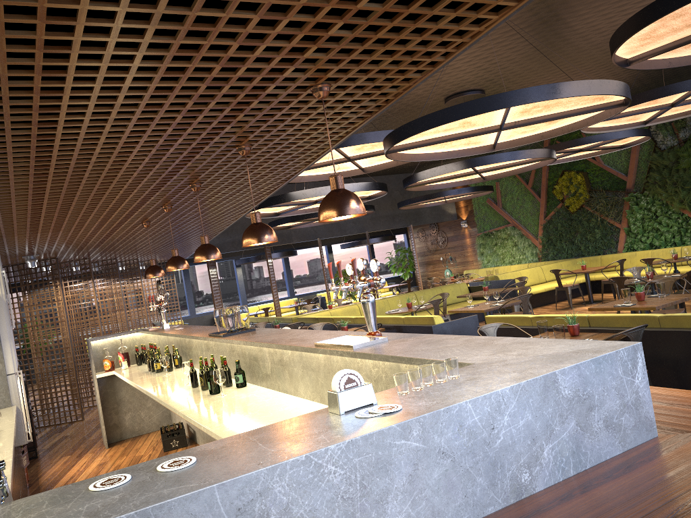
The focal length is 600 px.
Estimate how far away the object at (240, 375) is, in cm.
493.6
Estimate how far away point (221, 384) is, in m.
4.666
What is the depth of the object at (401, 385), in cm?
173.1
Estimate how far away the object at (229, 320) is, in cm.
475.4
